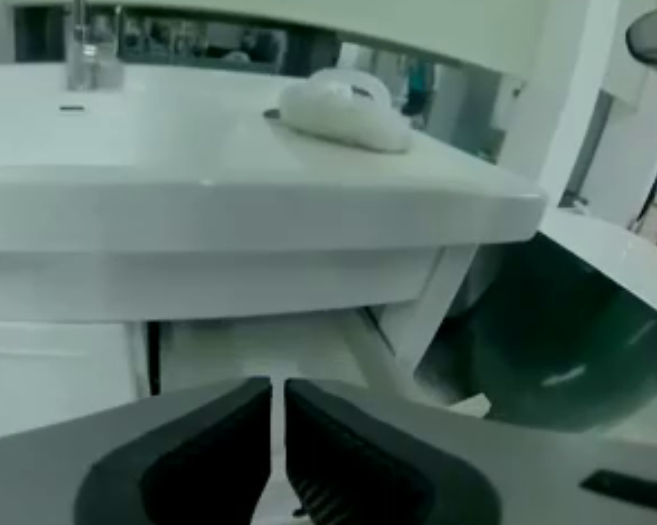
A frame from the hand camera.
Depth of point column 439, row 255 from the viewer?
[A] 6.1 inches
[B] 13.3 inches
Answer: B
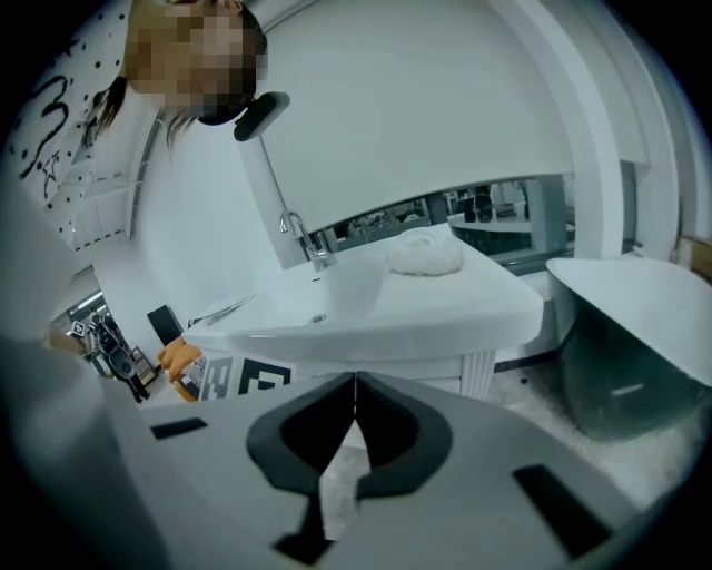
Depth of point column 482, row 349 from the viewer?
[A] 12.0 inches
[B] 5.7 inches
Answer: B
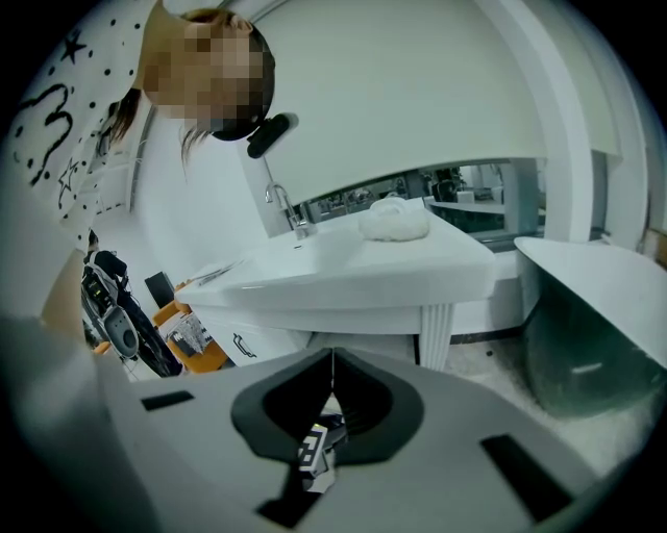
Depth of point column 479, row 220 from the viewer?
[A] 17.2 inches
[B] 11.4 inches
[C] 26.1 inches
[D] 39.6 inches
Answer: D
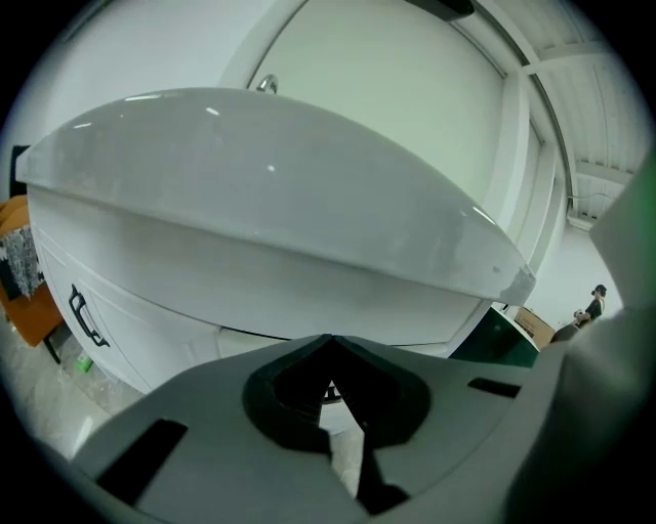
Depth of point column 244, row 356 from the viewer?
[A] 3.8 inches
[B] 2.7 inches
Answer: B
